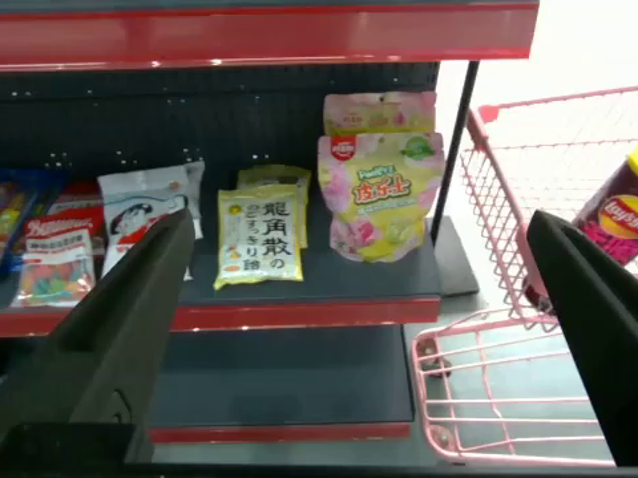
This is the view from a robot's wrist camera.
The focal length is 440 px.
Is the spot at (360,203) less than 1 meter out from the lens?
Yes
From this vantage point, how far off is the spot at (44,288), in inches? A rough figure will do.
It's roughly 25 inches from the lens.
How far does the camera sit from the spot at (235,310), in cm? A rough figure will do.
That's 65 centimeters.
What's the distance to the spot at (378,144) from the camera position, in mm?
Looks like 589 millimeters.
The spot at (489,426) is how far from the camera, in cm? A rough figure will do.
Approximately 104 centimeters.
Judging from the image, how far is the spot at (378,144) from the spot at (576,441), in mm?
That's roughly 896 millimeters.
